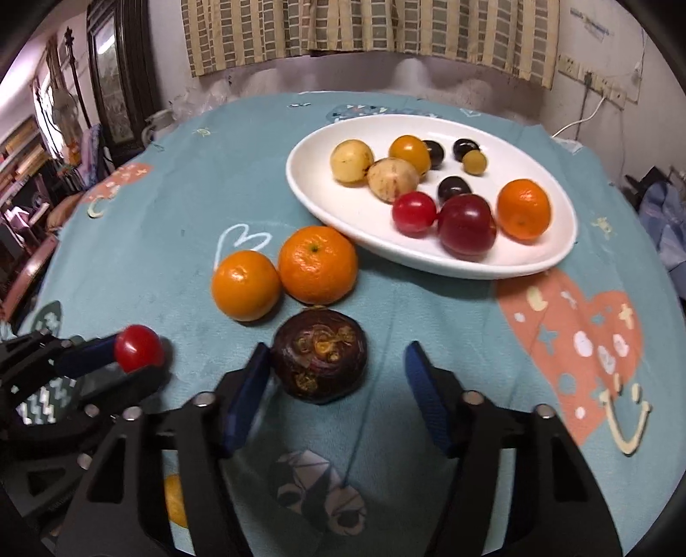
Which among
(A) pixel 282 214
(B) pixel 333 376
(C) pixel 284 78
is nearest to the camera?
(B) pixel 333 376

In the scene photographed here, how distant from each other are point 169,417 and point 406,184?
19.6cm

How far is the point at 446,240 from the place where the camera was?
15.2cm

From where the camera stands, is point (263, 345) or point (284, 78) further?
point (284, 78)

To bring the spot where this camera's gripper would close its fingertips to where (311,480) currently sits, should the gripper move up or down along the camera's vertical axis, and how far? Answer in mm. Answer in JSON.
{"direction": "down", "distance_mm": 51}

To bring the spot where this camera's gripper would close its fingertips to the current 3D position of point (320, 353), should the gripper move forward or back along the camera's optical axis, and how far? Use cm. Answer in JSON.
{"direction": "back", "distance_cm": 1.9}

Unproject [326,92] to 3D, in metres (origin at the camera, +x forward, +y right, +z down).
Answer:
(0.489, -0.030, -0.427)

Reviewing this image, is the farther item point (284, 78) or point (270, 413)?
point (284, 78)

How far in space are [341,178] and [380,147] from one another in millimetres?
90

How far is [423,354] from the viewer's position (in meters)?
0.100

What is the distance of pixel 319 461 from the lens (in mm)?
96

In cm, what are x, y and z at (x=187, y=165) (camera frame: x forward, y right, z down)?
(28.8, -20.5, -15.4)

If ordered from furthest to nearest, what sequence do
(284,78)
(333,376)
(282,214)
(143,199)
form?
(284,78) > (143,199) > (282,214) > (333,376)

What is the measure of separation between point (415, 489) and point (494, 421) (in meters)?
0.057

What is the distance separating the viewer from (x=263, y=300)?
0.426 feet

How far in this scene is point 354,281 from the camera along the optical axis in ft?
0.481

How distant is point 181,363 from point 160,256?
0.346 ft

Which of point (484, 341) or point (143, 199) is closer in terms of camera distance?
point (484, 341)

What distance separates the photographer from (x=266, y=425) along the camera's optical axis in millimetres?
108

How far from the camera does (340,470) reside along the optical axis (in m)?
0.093

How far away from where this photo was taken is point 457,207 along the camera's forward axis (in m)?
0.141

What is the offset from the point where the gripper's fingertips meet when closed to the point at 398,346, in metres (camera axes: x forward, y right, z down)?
(0.000, 0.029, -0.003)

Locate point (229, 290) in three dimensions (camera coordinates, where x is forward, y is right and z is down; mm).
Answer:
(126, -56, 5)

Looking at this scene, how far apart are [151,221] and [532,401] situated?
0.343m

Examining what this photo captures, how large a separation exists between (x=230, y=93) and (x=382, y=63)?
0.721m

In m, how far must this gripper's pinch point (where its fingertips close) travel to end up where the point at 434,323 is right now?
0.053

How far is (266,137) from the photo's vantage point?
0.316 m
